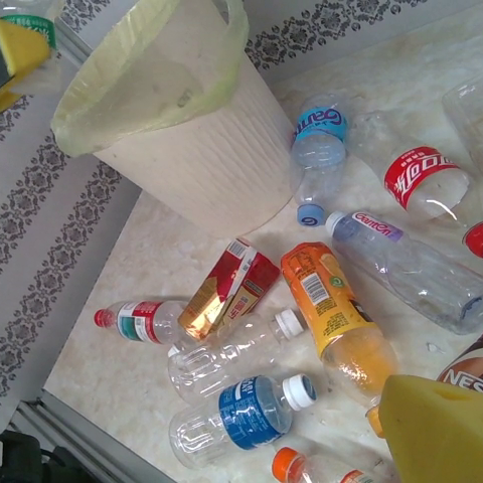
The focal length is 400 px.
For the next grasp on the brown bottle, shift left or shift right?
right
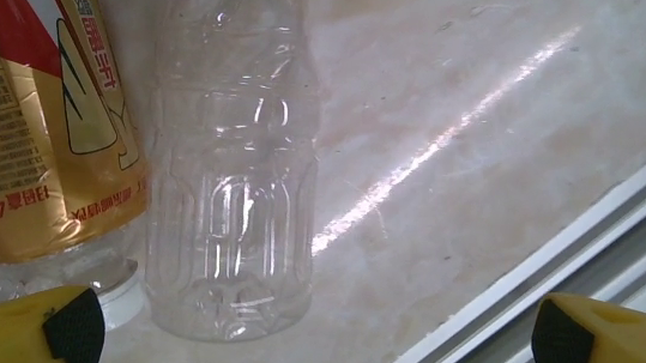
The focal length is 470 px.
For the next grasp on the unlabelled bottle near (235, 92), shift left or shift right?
left
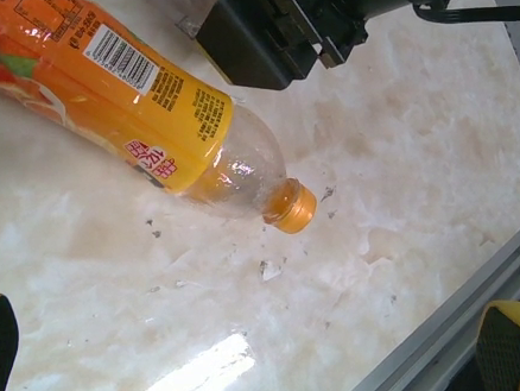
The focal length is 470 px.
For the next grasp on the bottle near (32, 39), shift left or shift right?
left
